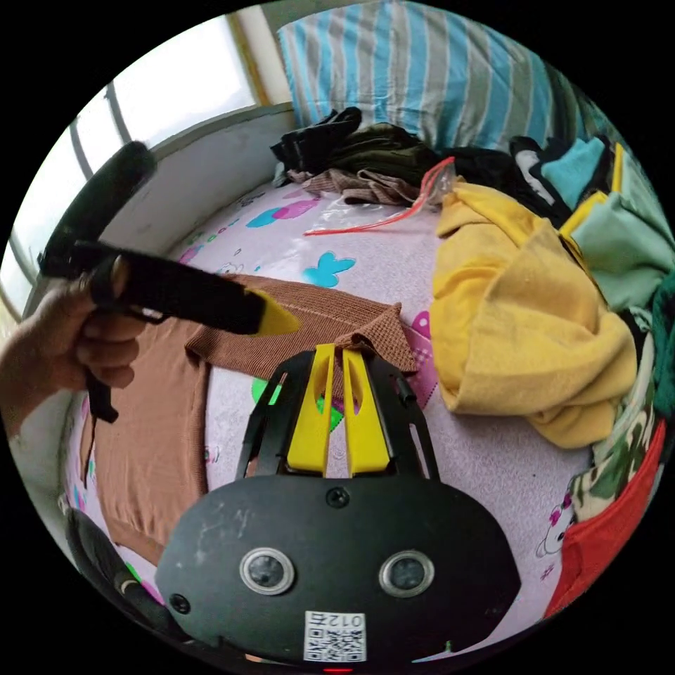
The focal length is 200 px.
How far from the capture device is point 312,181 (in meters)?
0.522

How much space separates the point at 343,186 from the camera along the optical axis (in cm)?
47.1

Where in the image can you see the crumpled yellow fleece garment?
[519,330]

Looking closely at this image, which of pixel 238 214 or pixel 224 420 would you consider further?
pixel 238 214

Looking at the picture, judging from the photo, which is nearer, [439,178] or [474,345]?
[474,345]

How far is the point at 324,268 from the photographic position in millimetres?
369

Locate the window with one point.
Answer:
(155, 99)

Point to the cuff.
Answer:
[373,337]

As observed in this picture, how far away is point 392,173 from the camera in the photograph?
41.4 centimetres

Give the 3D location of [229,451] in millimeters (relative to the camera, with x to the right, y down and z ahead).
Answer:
(-159, 158, 236)

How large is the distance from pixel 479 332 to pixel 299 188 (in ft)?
2.957

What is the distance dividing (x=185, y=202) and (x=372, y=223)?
3.130 ft

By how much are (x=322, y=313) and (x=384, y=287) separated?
0.114 metres

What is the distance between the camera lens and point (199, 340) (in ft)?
1.022

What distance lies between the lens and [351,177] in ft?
1.543

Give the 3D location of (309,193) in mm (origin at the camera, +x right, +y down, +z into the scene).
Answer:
(-114, -567, 620)

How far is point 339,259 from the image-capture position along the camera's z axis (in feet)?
1.232

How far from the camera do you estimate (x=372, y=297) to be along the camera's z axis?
0.315 m

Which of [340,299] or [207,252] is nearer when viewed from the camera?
[340,299]

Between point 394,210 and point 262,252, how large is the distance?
35.7 centimetres
